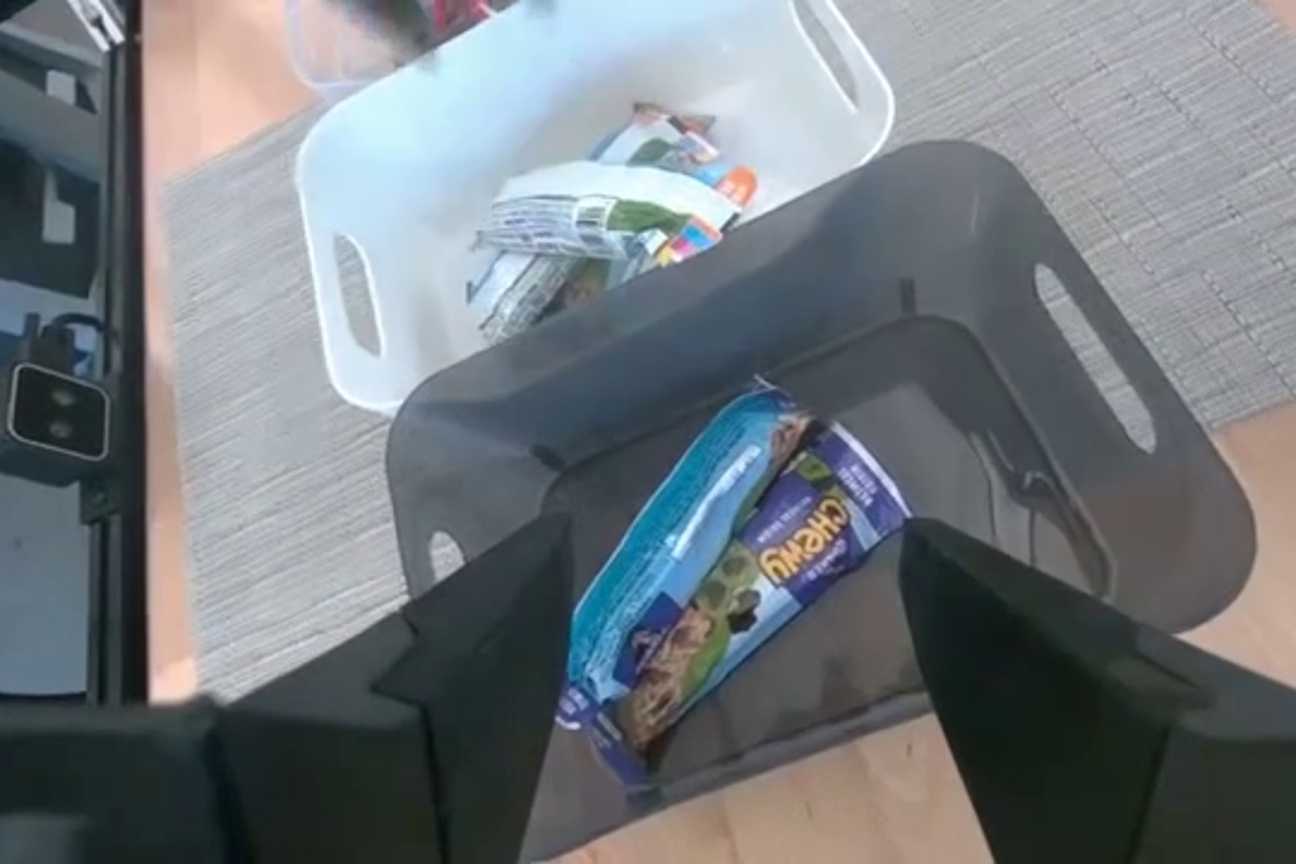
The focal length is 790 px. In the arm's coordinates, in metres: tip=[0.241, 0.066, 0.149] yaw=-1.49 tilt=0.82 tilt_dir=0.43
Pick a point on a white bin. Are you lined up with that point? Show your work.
White bin: pixel (507, 104)
Going straight down, the gripper lands at: (864, 675)
Gap right in the picture ~ -0.122 m
Gap up in the picture ~ 0.234 m
Picture right, in the arm's axes = (cos(yaw), sin(yaw)) = (cos(-1.49), sin(-1.49)) = (0.081, -0.997)
Picture up, in the arm's axes = (-sin(yaw), cos(yaw)) = (0.997, 0.081)
Move = gap right * picture right + gap up * picture up = -0.122 * (0.081, -0.997) + 0.234 * (0.997, 0.081) = (0.223, 0.141) m
Target = tip + move = (0.241, 0.066) + (0.223, 0.141) = (0.464, 0.207) m
Distance to move = sqrt(0.223**2 + 0.141**2) = 0.264 m
Lined up (within 0.02 m)? 0.264 >= 0.02, so no
